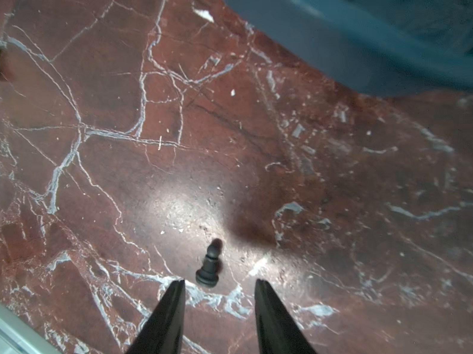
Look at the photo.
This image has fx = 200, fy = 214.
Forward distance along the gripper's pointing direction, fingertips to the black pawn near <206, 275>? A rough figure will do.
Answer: The black pawn near <206, 275> is 0.03 metres ahead.
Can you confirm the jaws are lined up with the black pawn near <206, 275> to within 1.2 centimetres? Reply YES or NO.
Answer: NO
